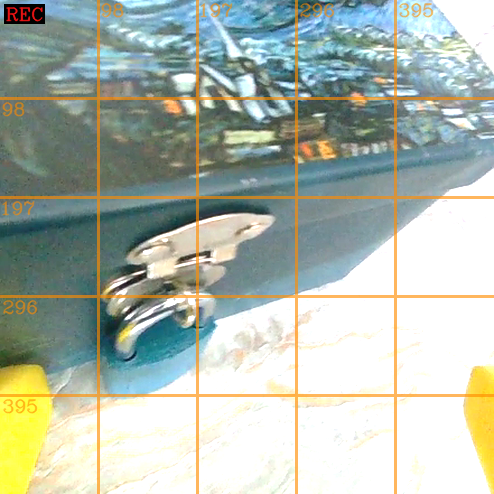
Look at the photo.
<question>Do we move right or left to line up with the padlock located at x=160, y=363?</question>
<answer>Left.</answer>
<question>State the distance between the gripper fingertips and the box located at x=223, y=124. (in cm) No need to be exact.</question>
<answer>6 centimeters.</answer>
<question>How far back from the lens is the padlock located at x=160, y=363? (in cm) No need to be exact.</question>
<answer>9 centimeters.</answer>
